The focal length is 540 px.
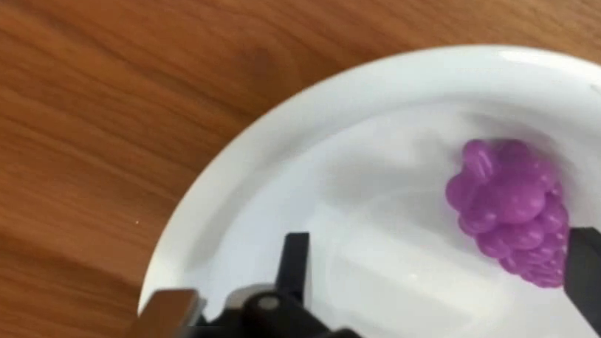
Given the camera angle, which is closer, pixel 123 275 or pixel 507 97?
pixel 507 97

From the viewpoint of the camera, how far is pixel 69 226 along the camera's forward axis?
25.5 centimetres

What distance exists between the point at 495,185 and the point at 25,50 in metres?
0.197

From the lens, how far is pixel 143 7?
222mm

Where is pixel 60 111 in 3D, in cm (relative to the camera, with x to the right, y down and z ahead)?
(-9.9, -2.4, 23.8)

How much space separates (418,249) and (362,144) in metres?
0.061

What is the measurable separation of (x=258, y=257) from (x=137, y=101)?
83 millimetres

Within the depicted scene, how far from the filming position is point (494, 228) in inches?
8.80

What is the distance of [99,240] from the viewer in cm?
25.6

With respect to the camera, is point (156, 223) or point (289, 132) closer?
point (289, 132)

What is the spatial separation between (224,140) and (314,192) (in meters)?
0.045

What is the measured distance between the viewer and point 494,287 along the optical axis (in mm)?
250

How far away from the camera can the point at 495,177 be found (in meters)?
0.216

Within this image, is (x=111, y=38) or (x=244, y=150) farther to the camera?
(x=111, y=38)

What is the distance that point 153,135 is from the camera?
23.9cm

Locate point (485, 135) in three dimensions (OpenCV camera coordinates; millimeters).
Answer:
(77, -14, 220)

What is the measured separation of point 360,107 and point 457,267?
0.119 m

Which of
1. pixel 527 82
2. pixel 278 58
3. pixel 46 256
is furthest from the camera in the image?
pixel 46 256

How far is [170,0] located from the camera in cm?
22.1

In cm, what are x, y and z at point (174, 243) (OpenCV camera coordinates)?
(-4.3, 2.6, 18.9)

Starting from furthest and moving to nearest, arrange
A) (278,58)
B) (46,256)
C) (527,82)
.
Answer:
(46,256)
(278,58)
(527,82)

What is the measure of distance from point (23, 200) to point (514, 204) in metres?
0.211

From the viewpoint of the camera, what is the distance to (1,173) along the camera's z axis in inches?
9.76
